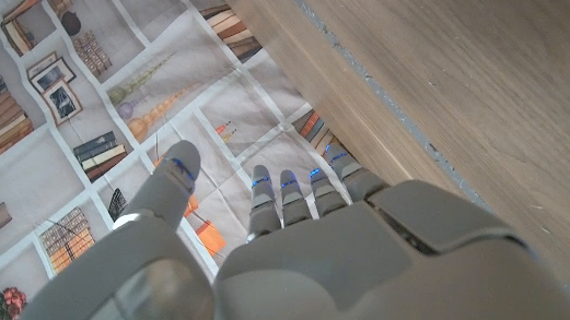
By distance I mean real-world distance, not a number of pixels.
Distance (the point at <186, 235>, the point at <485, 200>):
51.8 cm.
Euclidean distance the point at <383, 55> to the point at <272, 28>:
29.1 cm.
nearer of the point at <485, 200> and the point at <55, 47>:
The point at <485, 200>.
